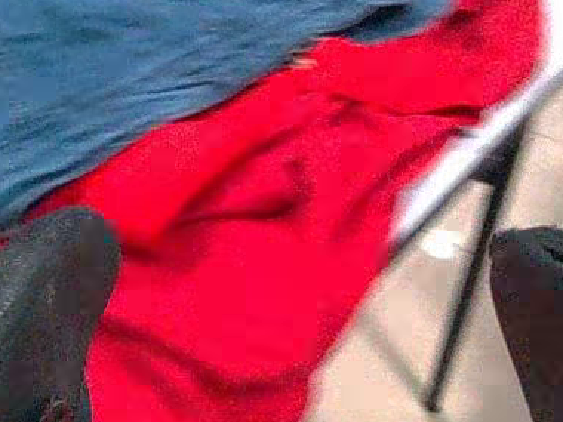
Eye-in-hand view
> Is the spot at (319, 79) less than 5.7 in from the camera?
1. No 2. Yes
1
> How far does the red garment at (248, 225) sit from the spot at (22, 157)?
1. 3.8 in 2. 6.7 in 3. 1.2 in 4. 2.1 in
1
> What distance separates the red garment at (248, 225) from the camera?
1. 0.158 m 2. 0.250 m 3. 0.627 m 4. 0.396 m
2
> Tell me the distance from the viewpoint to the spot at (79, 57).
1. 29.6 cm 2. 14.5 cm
1
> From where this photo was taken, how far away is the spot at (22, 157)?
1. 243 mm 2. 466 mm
1
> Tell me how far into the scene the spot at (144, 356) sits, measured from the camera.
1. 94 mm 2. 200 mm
2
